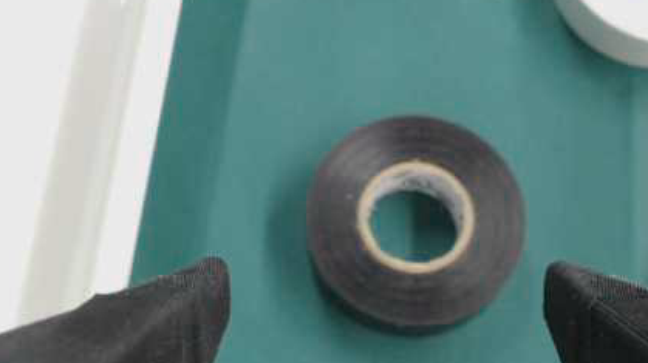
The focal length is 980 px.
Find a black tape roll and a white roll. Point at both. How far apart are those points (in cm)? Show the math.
Black tape roll: pixel (405, 153), depth ~ 31.7 cm
White roll: pixel (647, 25), depth ~ 33.5 cm
Gap across the image ~ 9.5 cm
Depth gap = 33.5 - 31.7 = 1.8 cm
Total distance = sqrt(gap across the image**2 + depth gap**2) = sqrt(9.5**2 + 1.8**2) = 9.7 cm
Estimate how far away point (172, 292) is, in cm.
14.3
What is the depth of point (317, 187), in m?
0.312
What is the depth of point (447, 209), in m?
0.330
